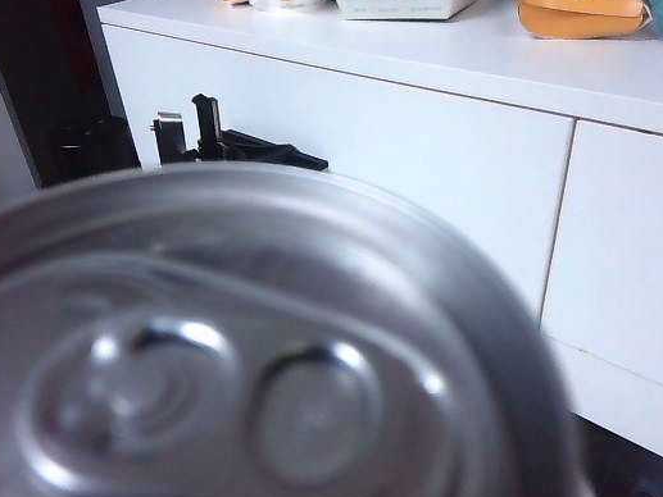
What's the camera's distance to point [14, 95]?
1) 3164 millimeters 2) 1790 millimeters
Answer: 2) 1790 millimeters
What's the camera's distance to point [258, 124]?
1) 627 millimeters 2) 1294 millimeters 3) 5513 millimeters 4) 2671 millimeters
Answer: 1) 627 millimeters
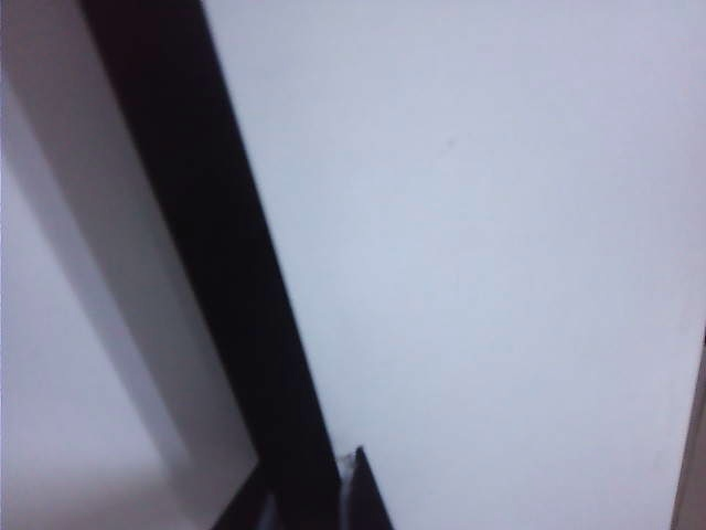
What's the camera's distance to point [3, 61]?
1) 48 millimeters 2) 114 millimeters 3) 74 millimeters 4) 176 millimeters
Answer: 3) 74 millimeters
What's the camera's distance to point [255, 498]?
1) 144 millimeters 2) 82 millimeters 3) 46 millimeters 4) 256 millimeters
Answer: 2) 82 millimeters
